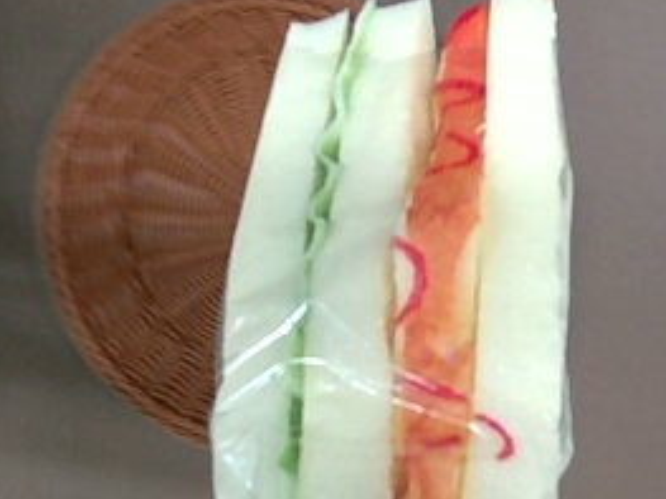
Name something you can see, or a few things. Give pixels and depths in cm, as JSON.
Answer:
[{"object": "sandwich", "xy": [393, 388], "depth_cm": 14.8}, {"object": "basket", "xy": [138, 236], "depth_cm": 68.0}]

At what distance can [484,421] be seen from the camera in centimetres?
14.4

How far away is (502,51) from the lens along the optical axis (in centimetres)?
17.8

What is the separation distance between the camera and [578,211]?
0.62 metres

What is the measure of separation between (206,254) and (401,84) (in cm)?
50.0

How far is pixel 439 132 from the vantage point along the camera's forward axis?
0.568ft

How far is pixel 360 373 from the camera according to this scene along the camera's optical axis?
15.1cm

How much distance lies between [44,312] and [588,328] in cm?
37.5

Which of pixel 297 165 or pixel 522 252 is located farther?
pixel 297 165

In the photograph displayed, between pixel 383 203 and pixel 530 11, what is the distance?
4.9 cm

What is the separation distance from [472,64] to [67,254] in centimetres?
51.4

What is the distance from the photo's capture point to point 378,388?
149 mm

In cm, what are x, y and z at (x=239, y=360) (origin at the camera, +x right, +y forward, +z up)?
(-1.4, 16.0, -1.8)

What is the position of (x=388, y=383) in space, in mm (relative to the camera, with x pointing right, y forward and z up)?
(9, 149, -20)

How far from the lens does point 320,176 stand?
0.579 ft

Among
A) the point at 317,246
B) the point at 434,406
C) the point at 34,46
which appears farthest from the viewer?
the point at 34,46

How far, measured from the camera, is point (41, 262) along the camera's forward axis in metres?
0.72

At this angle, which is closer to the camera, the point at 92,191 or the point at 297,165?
the point at 297,165
